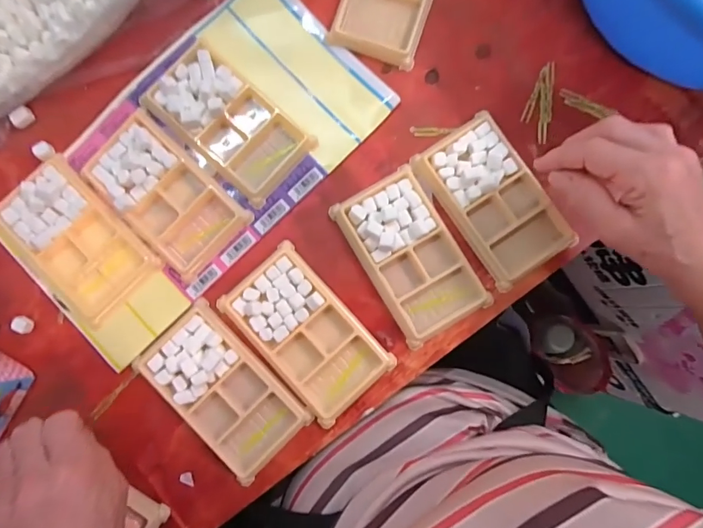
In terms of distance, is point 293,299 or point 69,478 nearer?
point 69,478

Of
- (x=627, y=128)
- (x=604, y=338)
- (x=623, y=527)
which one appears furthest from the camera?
(x=604, y=338)

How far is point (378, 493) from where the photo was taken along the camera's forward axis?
0.997 ft

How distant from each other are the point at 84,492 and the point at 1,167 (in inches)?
11.43

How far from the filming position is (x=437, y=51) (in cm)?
38.6

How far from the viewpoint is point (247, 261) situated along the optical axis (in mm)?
363

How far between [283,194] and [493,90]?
0.690ft

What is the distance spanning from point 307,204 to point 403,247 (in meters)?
0.09

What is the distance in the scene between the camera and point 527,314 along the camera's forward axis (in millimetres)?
1029

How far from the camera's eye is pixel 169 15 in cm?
38.0

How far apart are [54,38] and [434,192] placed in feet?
1.12

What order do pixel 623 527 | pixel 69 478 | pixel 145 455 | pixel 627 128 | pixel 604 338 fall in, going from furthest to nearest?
pixel 604 338 → pixel 145 455 → pixel 627 128 → pixel 69 478 → pixel 623 527

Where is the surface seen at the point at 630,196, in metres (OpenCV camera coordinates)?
(0.170, -0.041, 0.269)

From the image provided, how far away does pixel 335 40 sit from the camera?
1.244 ft

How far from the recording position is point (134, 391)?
0.35 metres

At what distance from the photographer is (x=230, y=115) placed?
1.178 ft

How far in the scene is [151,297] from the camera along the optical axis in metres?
0.35

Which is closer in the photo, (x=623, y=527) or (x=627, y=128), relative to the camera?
(x=623, y=527)

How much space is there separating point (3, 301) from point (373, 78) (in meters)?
0.38

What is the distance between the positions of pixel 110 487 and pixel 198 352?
110 mm

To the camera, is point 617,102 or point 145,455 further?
point 617,102

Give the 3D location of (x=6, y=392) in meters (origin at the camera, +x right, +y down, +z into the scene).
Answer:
(-0.274, 0.102, 0.321)

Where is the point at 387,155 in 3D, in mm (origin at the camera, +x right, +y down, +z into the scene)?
(31, -95, 374)
